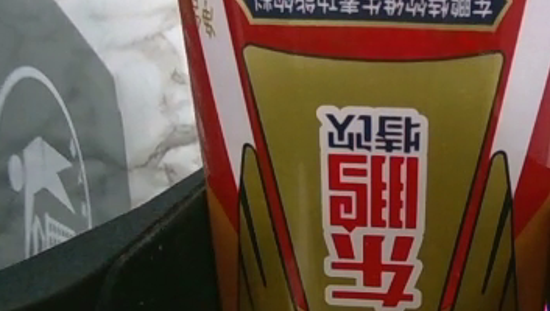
depth of point (518,20)	3.5 inches
range to point (19,248)	11.5 inches
viewer distance to point (385,27)	3.5 inches
foreground pick, point (78,252) vs point (98,168)	Point (78,252)
